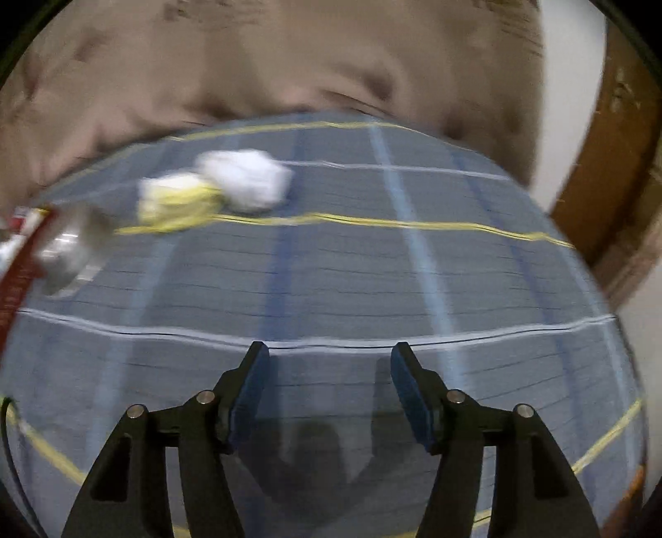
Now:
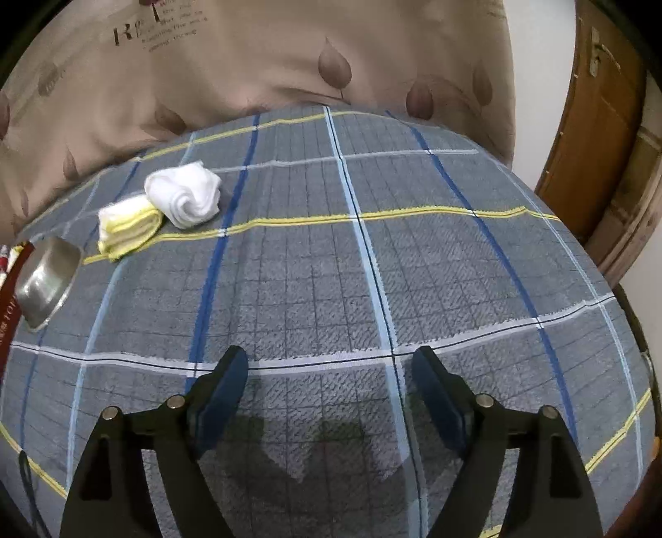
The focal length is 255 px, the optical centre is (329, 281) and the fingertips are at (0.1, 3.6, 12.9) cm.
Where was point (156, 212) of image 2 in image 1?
[217, 192]
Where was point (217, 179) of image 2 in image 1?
[287, 170]
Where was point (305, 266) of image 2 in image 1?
[365, 262]
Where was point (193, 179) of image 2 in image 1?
[260, 166]
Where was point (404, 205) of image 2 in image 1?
[447, 219]
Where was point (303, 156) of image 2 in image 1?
[355, 161]
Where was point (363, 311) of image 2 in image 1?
[421, 305]
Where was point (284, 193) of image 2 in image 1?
[340, 193]
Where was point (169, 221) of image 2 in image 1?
[230, 203]
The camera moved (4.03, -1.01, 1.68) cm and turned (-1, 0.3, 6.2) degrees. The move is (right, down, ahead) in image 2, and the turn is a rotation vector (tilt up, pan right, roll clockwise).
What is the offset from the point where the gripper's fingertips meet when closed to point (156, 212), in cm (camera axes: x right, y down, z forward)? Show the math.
In image 1: (217, 192)
Lens distortion: too large to triangulate
Estimated depth ≈ 17.8 cm
Right of the camera ≈ -15.0 cm
Down from the camera ≈ -6.0 cm
Offset = (right, down, depth) - fingertips = (-15.0, -6.0, 17.8) - (0.1, 3.6, 12.9) = (-15.1, -9.6, 4.9) cm
Would closing now pinch that exact spot? no
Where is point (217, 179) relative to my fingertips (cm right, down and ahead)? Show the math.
In image 1: (287, 170)
Lens distortion: too large to triangulate
Estimated depth ≈ 19.0 cm
Right of the camera ≈ -9.6 cm
Down from the camera ≈ -8.7 cm
Offset = (right, down, depth) - fingertips = (-9.6, -8.7, 19.0) - (0.1, 3.6, 12.9) = (-9.7, -12.3, 6.1) cm
Would closing now pinch that exact spot? no
